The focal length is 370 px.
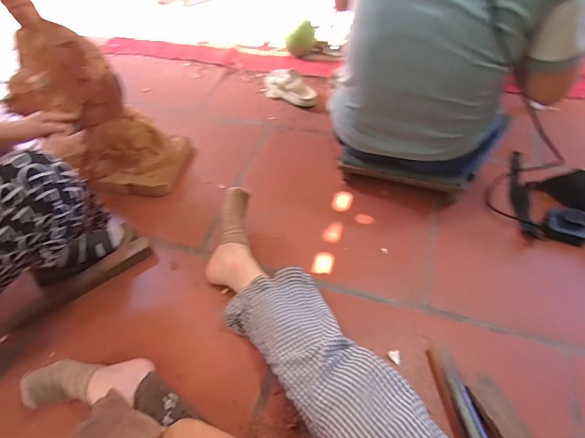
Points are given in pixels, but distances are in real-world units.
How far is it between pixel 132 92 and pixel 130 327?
90.7 cm

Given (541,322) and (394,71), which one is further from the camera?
(541,322)

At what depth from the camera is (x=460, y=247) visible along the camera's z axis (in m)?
0.84

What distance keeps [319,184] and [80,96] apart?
2.068 ft

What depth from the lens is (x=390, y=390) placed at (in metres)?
0.51

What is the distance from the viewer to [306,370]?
22.38 inches

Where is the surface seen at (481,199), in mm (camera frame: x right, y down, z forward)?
(461, -46, 925)

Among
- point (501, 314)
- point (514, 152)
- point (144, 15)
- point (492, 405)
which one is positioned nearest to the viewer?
point (492, 405)

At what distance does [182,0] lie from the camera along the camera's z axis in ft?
5.77

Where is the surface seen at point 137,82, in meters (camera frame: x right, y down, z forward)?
(-0.573, -0.502, 1.345)

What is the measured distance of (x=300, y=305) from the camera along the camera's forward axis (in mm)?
686

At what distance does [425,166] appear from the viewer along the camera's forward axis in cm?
90.4

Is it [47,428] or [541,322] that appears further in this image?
[541,322]

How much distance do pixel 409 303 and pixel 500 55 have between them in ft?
1.54

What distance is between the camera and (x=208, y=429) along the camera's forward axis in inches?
17.55

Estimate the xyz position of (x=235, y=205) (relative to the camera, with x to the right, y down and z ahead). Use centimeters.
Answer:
(-12.9, -3.0, 81.9)

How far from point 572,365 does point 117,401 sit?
77.8cm

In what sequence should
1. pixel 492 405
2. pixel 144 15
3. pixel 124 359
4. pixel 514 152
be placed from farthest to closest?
pixel 144 15 > pixel 514 152 > pixel 124 359 > pixel 492 405

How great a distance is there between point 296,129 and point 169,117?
0.43 metres

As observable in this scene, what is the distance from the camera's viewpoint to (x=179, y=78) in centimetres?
137.1

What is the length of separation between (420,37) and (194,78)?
0.97 meters

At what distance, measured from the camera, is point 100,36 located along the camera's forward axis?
170.3 cm

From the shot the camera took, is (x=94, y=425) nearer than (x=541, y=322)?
Yes
